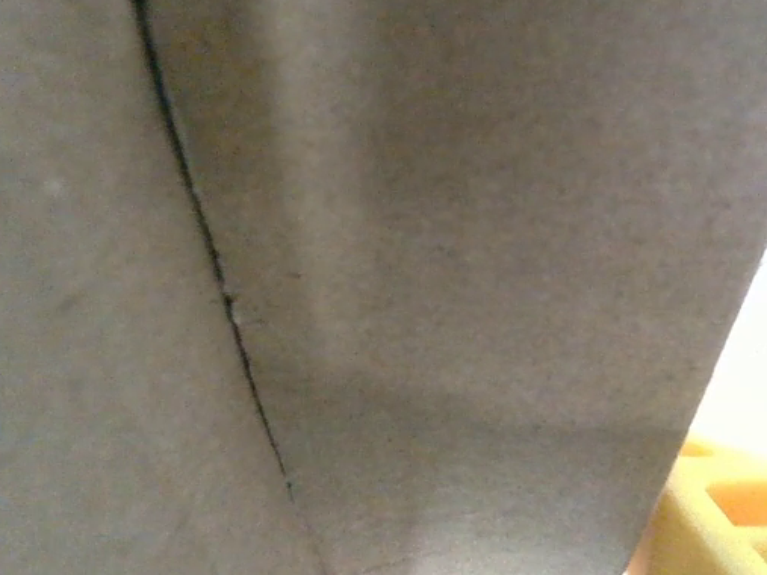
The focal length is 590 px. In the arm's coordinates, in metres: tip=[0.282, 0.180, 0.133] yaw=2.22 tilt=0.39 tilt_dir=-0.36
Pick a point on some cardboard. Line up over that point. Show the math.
Cardboard: at (431, 171)
Going straight down, the gripper lands at: (473, 454)
Gap right in the image: about 0.003 m
Gap up in the image: about 0.062 m
Image right, in the arm's axes = (cos(yaw), sin(yaw)) = (cos(2.22), sin(2.22)) = (-0.605, 0.797)
Image up, in the arm's axes = (-sin(yaw), cos(yaw)) = (-0.797, -0.605)
Move = gap right * image right + gap up * image up = 0.003 * (-0.605, 0.797) + 0.062 * (-0.797, -0.605) = (-0.051, -0.035) m
Target = tip + move = (0.282, 0.180) + (-0.051, -0.035) = (0.231, 0.145) m
Length of the move = sqrt((-0.051)^2 + (-0.035)^2) = 0.062 m
Lined up before moving (within 0.02 m)? 0.062 >= 0.02, so no
